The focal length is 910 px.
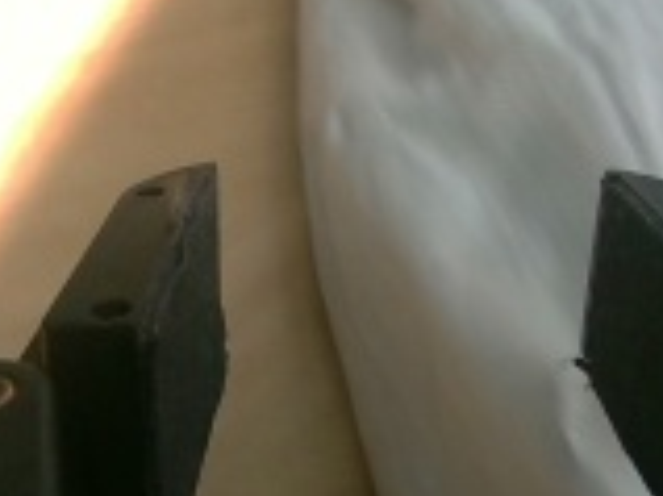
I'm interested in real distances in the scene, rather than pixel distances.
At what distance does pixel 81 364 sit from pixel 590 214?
4.66 inches

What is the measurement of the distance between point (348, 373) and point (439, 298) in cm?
2.0

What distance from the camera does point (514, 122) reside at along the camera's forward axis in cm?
18.0

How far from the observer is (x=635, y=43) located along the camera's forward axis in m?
0.20

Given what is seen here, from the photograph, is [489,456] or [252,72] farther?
[252,72]

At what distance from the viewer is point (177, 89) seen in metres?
0.18

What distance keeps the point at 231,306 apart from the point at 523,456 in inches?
2.23

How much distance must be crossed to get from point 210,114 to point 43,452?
4.85 inches

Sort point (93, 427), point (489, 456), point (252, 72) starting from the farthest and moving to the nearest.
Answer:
1. point (252, 72)
2. point (489, 456)
3. point (93, 427)

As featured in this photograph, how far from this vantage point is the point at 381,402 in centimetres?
14.7

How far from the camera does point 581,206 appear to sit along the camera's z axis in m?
0.17

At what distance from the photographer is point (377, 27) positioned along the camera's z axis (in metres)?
0.19

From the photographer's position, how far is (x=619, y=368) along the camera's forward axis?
9.8 centimetres

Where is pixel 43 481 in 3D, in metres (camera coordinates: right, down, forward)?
(-0.019, 0.016, 0.061)

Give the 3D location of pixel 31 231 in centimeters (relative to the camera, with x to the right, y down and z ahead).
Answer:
(-5.3, -0.3, 16.0)

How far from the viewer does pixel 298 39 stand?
0.633 ft

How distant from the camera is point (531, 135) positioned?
0.18 m

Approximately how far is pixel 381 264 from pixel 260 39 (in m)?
0.06

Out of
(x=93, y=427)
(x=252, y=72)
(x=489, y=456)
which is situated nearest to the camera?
(x=93, y=427)

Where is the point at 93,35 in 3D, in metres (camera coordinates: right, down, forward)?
(-0.050, -0.045, 0.188)

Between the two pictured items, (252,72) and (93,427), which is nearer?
(93,427)

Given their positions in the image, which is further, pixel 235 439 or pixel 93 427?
pixel 235 439
